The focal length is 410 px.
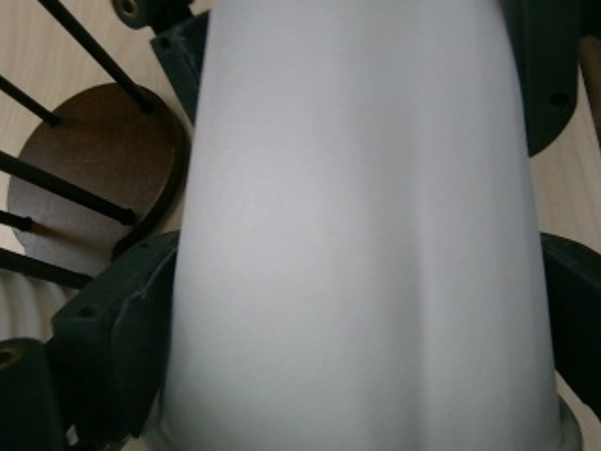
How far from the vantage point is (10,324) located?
13.5cm

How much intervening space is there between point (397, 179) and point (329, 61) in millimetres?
20

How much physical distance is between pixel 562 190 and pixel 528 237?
0.404ft

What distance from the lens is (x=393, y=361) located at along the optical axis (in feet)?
0.17

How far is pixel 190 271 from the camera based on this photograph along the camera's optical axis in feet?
0.22

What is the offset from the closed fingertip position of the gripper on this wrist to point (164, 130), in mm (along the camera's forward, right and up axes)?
(106, -85, 58)

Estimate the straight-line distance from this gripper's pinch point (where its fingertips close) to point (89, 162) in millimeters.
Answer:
175

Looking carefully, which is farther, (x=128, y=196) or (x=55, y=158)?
(x=55, y=158)

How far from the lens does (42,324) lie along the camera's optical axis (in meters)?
0.15

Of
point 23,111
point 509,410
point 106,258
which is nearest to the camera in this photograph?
point 509,410

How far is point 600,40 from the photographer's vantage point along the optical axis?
255 mm

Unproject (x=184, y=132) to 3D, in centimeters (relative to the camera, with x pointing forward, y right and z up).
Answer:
(22.9, -6.4, 5.2)

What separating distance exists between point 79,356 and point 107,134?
0.19m

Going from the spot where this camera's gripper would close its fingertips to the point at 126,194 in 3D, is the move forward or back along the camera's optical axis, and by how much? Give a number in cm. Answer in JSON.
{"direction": "forward", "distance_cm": 9.8}

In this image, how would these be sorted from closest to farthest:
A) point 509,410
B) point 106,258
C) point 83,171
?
point 509,410 < point 106,258 < point 83,171

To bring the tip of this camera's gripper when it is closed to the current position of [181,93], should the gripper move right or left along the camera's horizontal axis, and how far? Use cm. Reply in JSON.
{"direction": "left", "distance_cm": 4.3}

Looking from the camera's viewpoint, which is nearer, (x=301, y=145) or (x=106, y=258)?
(x=301, y=145)

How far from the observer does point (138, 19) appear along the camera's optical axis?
0.10 metres

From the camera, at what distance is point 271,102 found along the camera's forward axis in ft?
0.20

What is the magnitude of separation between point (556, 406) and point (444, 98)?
52 mm

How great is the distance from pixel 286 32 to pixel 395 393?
0.174 ft

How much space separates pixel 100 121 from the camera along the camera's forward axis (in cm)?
23.4

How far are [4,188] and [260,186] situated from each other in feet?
0.88

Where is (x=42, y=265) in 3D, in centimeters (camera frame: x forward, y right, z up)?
(15.6, -9.7, -1.5)

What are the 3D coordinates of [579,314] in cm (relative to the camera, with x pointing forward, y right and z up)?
(6.6, 4.7, -1.5)

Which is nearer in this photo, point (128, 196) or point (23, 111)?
point (128, 196)

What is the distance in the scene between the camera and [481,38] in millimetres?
61
